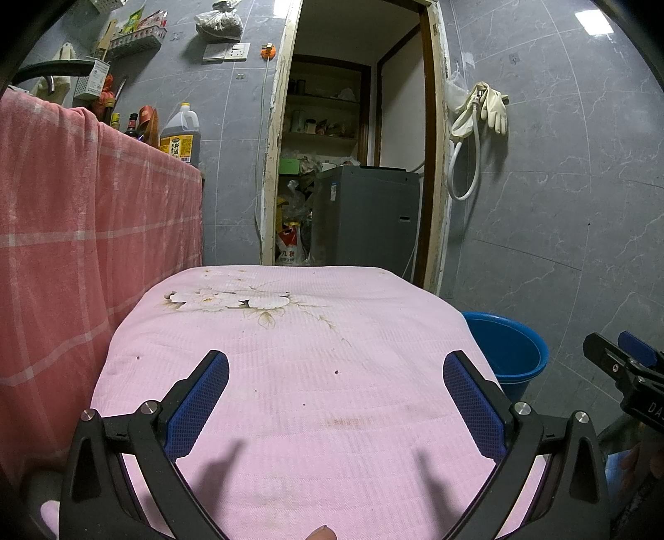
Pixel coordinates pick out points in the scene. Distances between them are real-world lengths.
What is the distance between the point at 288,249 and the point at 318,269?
1.274 meters

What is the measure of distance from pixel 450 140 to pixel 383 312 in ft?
3.171

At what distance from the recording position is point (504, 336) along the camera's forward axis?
499 mm

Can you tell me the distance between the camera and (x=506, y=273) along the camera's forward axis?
0.808 metres

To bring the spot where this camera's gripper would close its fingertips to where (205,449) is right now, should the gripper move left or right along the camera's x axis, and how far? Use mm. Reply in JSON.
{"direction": "left", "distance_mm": 76}

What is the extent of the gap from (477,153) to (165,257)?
1109mm

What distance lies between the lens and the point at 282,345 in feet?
0.724

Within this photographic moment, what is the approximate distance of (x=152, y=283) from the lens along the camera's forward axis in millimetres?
388

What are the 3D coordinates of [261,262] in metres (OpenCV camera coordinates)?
(-0.255, -0.064, 0.874)

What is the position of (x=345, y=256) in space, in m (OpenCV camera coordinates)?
(0.061, -0.123, 1.331)

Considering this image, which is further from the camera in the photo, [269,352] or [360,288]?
[360,288]

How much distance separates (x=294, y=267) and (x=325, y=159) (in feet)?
5.991

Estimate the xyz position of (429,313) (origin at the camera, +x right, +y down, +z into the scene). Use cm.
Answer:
(12.6, 4.4, 31.8)

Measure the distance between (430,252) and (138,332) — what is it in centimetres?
110.0

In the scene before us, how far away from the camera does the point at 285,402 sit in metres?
0.159

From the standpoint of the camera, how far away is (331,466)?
0.113 metres

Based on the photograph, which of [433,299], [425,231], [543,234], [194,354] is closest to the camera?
[194,354]

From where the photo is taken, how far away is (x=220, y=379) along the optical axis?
0.097 metres

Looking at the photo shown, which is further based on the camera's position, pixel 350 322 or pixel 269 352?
pixel 350 322

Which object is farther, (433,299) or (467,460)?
(433,299)

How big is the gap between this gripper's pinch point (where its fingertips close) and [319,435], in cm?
6.0

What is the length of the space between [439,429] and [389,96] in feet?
7.236

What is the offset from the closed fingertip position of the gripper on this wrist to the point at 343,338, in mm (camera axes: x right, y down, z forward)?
(10, 22, 114)

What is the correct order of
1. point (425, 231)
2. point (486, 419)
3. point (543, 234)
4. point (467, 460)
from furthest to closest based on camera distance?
1. point (425, 231)
2. point (543, 234)
3. point (467, 460)
4. point (486, 419)

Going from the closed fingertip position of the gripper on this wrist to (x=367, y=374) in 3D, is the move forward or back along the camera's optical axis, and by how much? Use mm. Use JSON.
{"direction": "forward", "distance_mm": 62}

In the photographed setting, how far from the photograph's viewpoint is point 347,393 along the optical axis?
0.170m

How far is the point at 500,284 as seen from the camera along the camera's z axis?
0.841 meters
